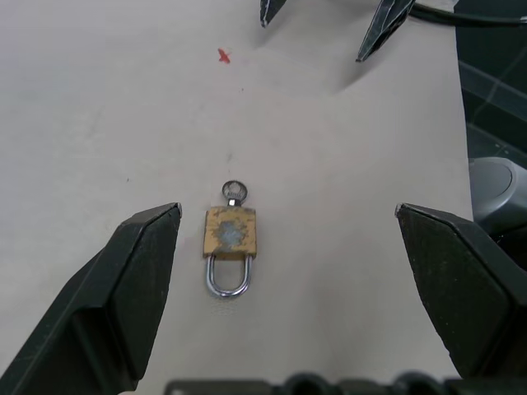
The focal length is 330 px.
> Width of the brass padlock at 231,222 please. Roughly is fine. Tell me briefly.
My estimate is 2 cm.
